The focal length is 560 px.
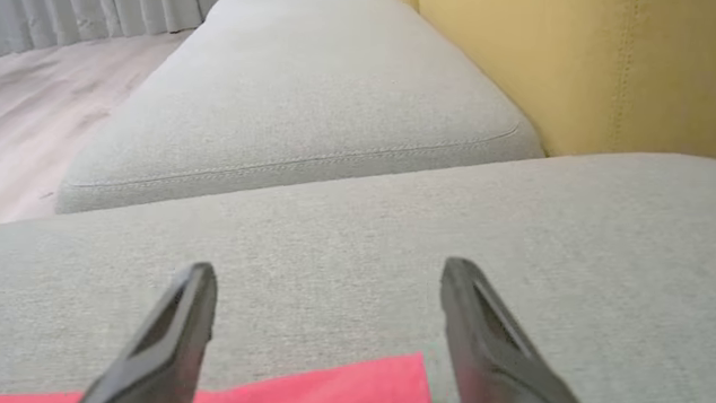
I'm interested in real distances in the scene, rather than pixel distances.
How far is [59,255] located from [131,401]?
31.8cm

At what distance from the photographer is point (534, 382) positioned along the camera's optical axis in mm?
81

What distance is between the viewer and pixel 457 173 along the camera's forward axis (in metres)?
0.44

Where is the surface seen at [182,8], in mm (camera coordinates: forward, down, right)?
(3419, -1184, -1079)

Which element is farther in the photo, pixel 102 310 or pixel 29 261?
pixel 29 261

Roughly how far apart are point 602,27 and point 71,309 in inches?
19.99

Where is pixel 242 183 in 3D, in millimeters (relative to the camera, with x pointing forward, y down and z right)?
(578, -19, -121)

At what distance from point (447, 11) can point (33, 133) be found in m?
1.49

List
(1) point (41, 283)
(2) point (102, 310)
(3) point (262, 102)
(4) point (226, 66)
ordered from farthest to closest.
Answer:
(4) point (226, 66), (3) point (262, 102), (1) point (41, 283), (2) point (102, 310)

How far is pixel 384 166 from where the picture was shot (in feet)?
1.89

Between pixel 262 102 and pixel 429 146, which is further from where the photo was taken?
pixel 262 102

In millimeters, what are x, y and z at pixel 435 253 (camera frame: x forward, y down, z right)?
(313, 29, 43)

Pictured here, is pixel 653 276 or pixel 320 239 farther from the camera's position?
pixel 320 239

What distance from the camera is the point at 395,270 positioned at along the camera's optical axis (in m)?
0.30

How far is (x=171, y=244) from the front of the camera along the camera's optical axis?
0.35 meters

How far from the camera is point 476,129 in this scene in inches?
23.76

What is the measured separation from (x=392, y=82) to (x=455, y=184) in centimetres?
31.5

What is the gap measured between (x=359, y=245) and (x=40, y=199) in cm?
132.0

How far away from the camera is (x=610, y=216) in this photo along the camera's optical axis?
0.35 m

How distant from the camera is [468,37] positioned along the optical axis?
3.230 ft

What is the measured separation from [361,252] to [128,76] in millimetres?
2479

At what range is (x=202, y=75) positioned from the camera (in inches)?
31.34

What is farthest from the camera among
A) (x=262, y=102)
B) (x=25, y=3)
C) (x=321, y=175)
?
(x=25, y=3)
